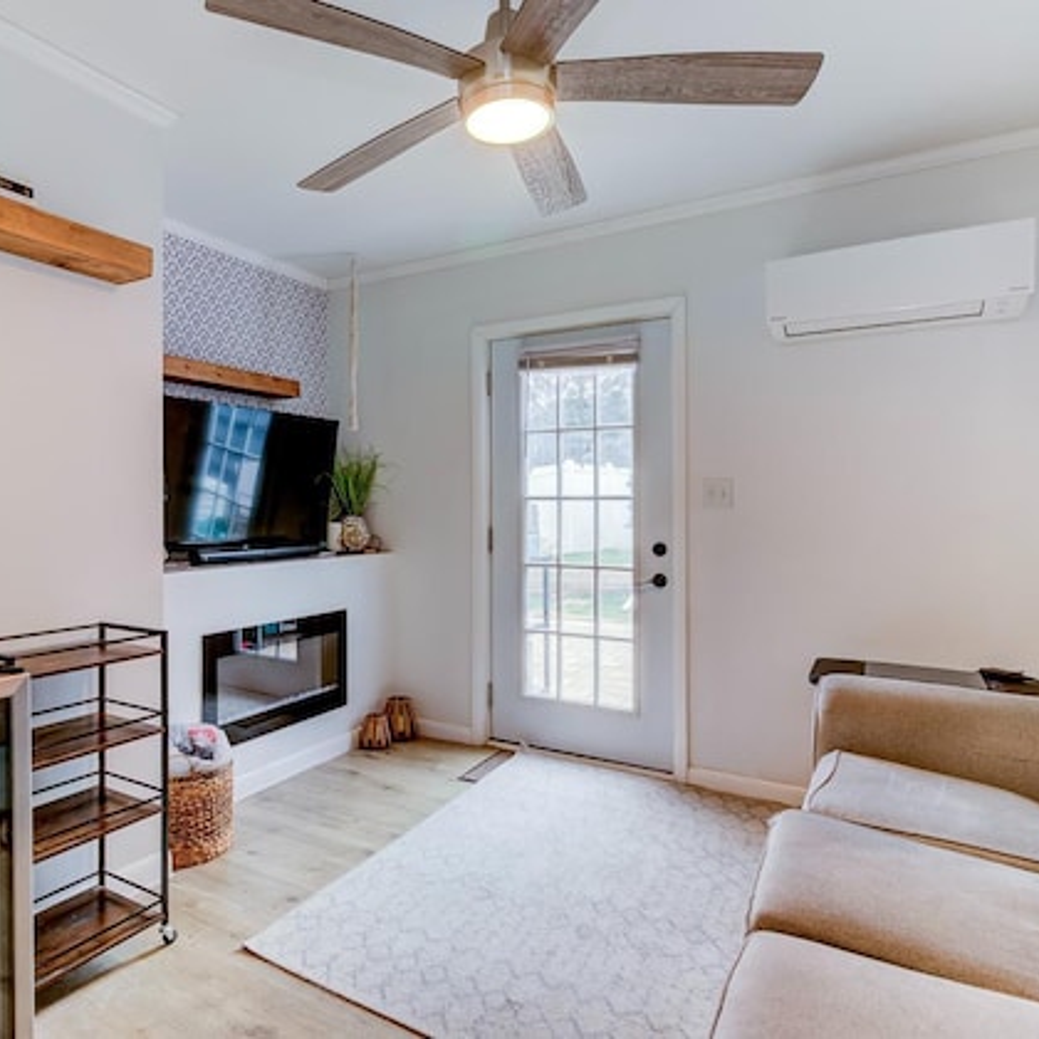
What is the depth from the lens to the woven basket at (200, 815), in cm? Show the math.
Opposite edges: (200, 769), (200, 865)
Actual size parallel to the image plane ~ 32.2 cm
Apparent size = 865 - 769 = 96 px
Focal length ~ 760 px
Distance = focal length * actual size / apparent size = 760 * 32.2 / 96 = 254.9 cm
